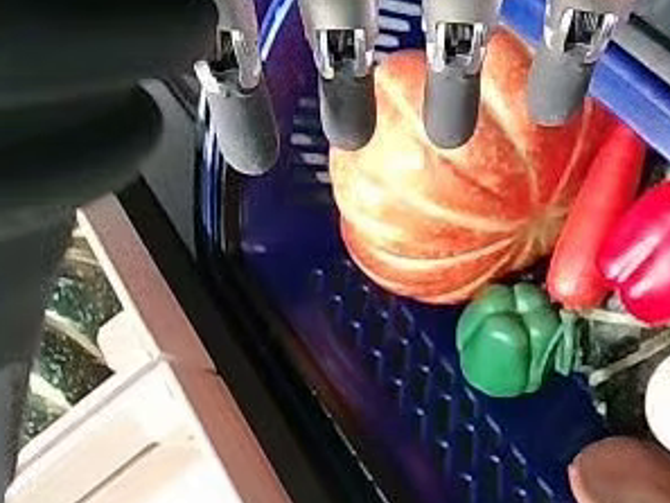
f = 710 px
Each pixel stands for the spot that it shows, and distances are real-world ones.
Euclidean the spot at pixel (260,470)–the spot at pixel (323,84) ... 11.6 in
Euclidean the spot at pixel (64,172)–the spot at pixel (312,321) ... 18.7 in
Euclidean the spot at pixel (100,348)–the spot at pixel (131,104) ... 16.6 in
depth reading for the spot at pixel (244,32) ... 5.3 in
the spot at pixel (312,321) depth value ... 20.9 in
the spot at pixel (64,172) depth (from camera) ... 2.3 in
greater camera distance (the spot at pixel (260,470), the spot at pixel (131,104)) ... The spot at pixel (260,470)
